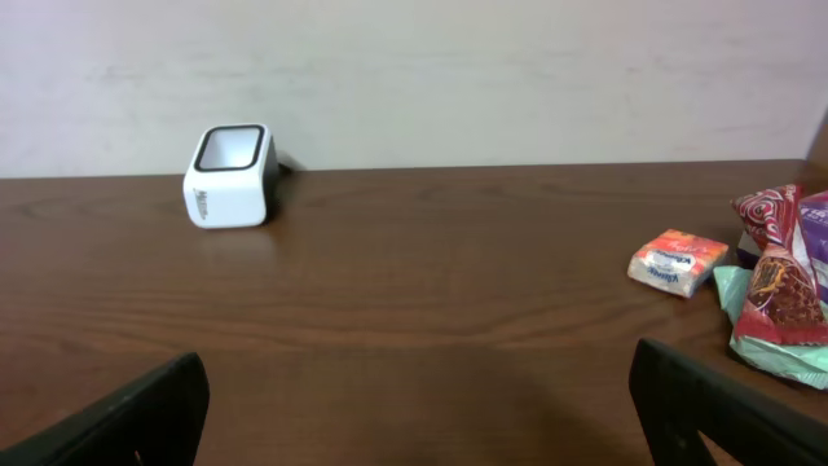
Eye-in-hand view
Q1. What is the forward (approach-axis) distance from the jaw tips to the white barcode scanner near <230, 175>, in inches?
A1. 14.4 in

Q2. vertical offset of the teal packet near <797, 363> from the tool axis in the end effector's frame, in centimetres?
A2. 11.7 cm down

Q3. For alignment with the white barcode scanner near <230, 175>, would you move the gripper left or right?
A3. left

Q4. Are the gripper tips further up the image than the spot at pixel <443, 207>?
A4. no

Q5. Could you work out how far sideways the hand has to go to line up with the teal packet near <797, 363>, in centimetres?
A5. 24.9 cm right

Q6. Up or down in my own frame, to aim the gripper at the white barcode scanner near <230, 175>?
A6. down

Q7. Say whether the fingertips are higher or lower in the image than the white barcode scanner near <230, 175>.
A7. lower

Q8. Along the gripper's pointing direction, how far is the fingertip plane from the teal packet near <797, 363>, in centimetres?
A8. 13.9 cm

